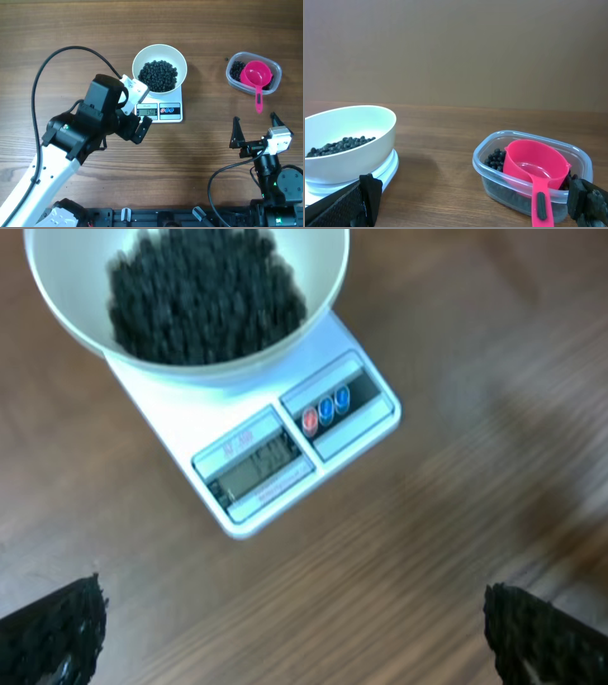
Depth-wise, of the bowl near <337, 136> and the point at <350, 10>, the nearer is the bowl near <337, 136>.
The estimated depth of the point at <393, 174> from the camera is 0.37 m.
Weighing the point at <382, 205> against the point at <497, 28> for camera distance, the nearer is the point at <382, 205>.
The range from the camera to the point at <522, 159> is 0.31 m.
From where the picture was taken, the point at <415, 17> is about 0.56 m away.
